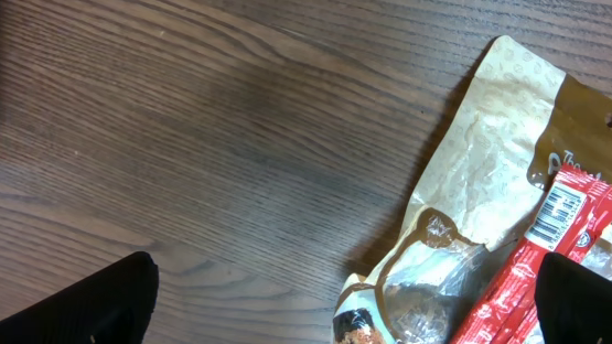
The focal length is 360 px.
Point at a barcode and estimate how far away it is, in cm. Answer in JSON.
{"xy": [561, 206], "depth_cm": 17.2}
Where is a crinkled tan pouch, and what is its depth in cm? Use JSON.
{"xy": [536, 122], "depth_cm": 18.1}
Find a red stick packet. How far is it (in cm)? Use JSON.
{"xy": [583, 204], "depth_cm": 17.0}
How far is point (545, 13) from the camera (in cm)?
18.5
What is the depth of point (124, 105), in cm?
22.1
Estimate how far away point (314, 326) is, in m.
0.256
